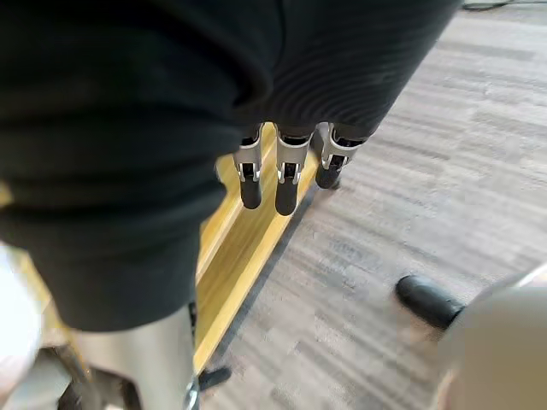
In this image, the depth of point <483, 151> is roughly 20.1 in.
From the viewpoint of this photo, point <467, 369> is 10.2 in away.
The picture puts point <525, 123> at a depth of 19.4 in.
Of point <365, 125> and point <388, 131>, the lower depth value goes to point <365, 125>.
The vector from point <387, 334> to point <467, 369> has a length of 9.9 in.
